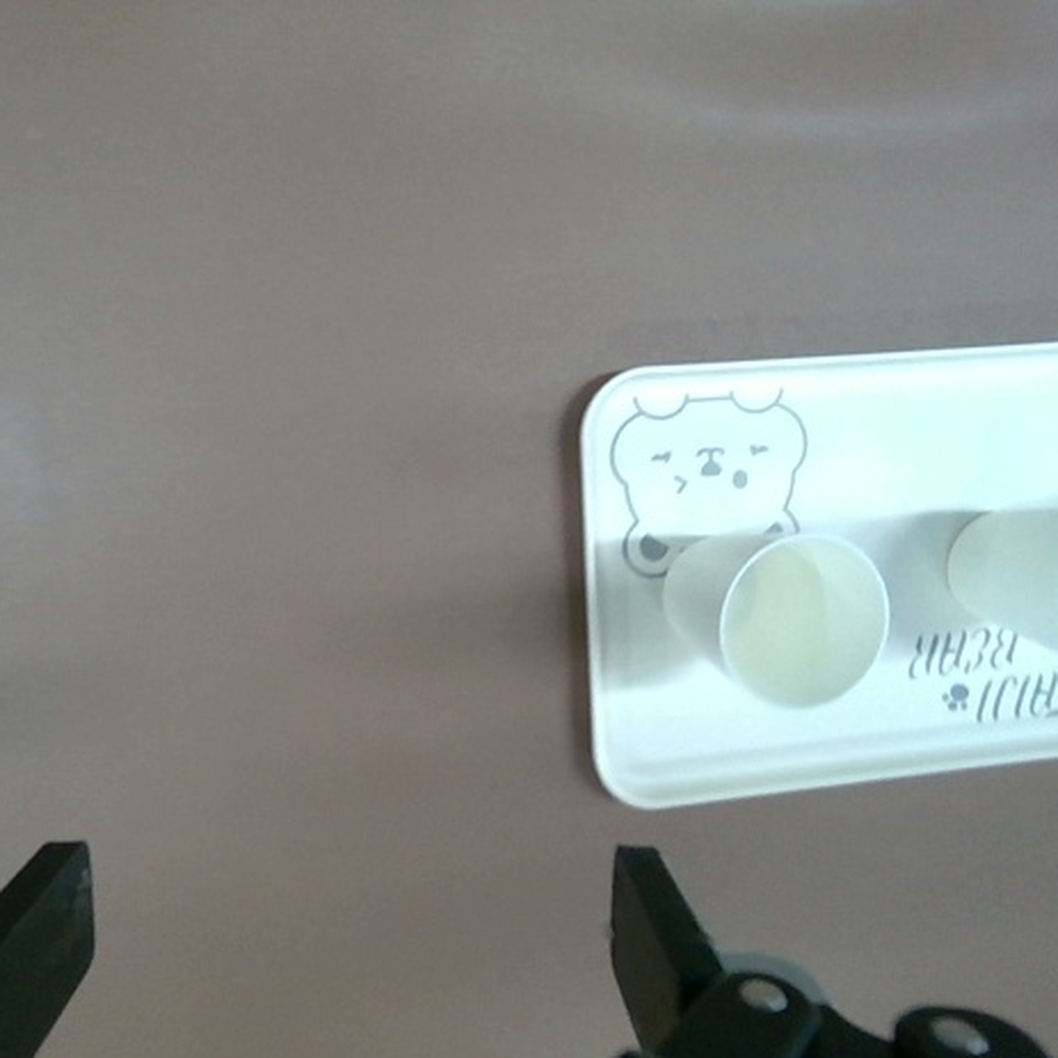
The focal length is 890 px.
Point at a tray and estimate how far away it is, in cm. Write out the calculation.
Pixel: (880, 451)
Endpoints: (850, 357), (875, 777)
Apparent size = sqrt((875 - 850)^2 + (777 - 357)^2) = 421 px
Real size ≈ 22.3 cm
Distance = focal length * real size / apparent size = 890 * 22.3 / 421 = 47.1 cm
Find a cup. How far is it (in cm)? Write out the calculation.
Pixel: (789, 611)
Endpoints: (670, 620), (887, 620)
Apparent size = 887 - 670 = 217 px
Real size ≈ 9.3 cm
Distance = focal length * real size / apparent size = 890 * 9.3 / 217 = 38.1 cm
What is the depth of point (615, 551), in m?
0.44
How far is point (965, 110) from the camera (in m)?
0.44
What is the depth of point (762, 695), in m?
0.39
